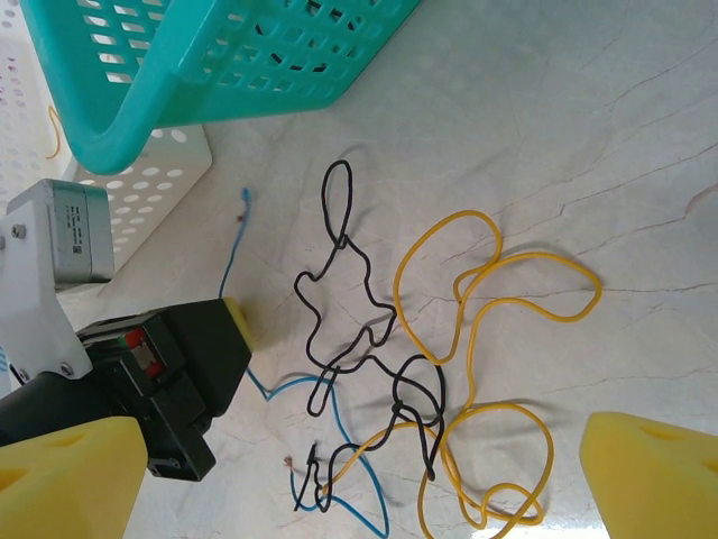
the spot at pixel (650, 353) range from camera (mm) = 137
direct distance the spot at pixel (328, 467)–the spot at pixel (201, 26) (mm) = 208
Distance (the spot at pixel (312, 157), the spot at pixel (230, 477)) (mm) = 214
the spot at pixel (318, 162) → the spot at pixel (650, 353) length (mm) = 161
